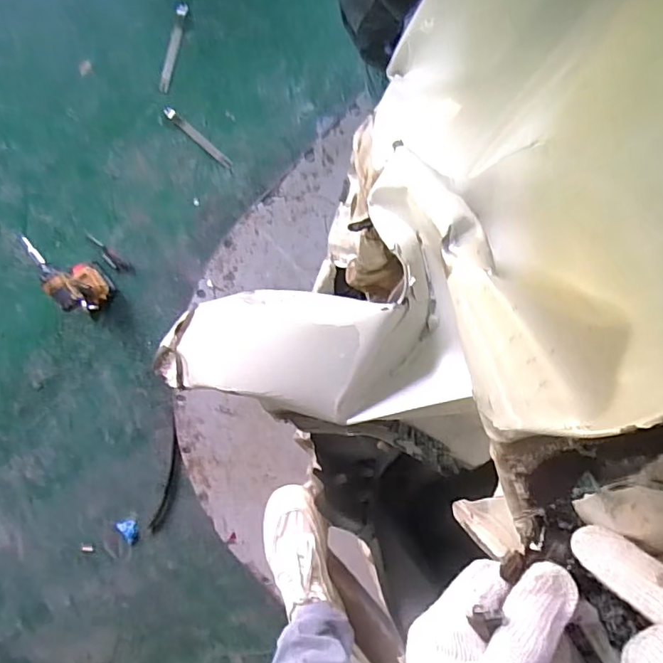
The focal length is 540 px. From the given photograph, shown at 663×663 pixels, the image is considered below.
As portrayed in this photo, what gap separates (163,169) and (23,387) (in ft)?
2.47

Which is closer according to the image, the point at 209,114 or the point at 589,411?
the point at 589,411

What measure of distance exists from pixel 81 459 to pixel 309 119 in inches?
46.84

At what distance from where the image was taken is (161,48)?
1415 millimetres

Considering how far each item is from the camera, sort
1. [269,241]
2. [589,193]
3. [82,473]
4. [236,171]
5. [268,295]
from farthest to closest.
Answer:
[82,473] → [236,171] → [269,241] → [268,295] → [589,193]

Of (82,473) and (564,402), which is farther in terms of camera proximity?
(82,473)

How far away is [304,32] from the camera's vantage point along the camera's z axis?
4.592 ft

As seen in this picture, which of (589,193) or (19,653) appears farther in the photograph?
(19,653)

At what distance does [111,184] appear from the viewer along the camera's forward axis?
1.50 meters

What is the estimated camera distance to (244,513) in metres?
1.51

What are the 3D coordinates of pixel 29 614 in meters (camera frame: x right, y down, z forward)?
(-0.931, 0.871, 1.669)

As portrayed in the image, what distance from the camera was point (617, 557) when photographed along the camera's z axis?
0.809 ft

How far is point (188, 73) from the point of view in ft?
4.70

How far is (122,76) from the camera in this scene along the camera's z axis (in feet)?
4.68

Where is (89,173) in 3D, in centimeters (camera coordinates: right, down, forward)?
(-66.2, -43.2, 148.5)

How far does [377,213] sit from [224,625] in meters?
1.71

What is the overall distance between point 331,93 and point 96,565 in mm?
1569

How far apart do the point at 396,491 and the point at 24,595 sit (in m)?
1.51

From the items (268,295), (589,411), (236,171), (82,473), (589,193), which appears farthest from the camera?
(82,473)

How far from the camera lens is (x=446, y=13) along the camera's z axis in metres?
0.52

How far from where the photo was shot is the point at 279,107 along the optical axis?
1.44 meters

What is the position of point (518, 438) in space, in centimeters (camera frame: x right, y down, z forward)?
(9.3, 5.3, 26.9)

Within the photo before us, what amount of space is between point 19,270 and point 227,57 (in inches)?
32.66
